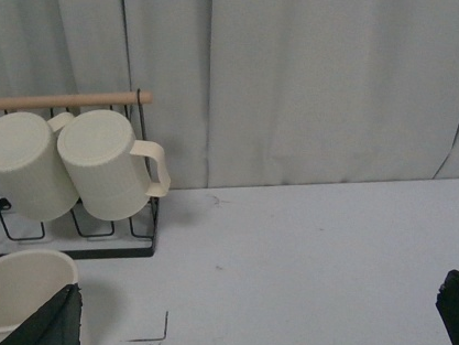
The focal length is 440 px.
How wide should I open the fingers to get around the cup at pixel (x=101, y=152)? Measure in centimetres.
8.4 cm.
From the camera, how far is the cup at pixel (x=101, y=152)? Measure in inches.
16.3 in.
